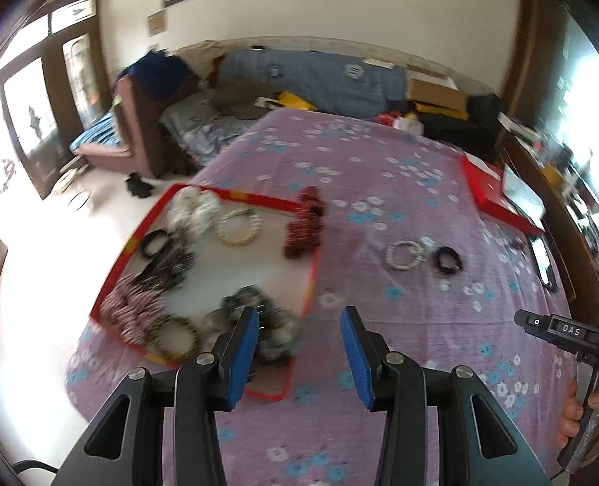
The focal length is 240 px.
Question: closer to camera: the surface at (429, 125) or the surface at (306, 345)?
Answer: The surface at (306, 345)

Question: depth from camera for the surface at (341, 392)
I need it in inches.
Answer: 8.6 inches

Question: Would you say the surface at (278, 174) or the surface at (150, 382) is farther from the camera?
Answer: The surface at (278, 174)

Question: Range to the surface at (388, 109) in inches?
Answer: 50.2 inches

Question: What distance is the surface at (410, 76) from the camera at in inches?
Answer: 45.3 inches

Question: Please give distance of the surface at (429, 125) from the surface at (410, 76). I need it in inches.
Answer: 18.7 inches

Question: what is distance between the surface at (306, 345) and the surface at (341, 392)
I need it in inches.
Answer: 2.7 inches

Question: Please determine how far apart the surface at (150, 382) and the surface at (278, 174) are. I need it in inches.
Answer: 16.8 inches

